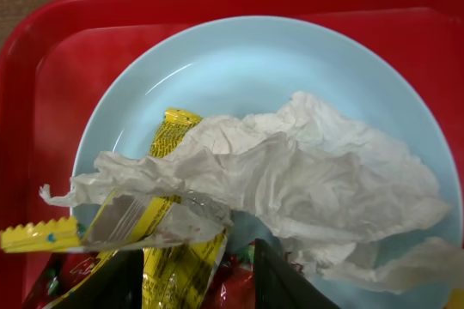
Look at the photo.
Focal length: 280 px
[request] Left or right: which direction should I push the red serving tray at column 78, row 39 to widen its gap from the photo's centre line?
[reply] left
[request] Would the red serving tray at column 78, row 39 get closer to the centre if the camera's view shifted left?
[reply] yes
